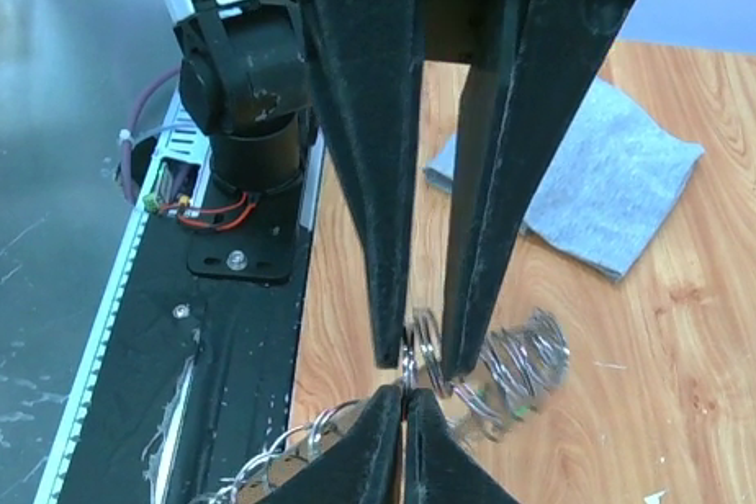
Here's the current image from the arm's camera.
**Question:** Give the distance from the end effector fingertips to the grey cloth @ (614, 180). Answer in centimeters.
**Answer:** 40.8cm

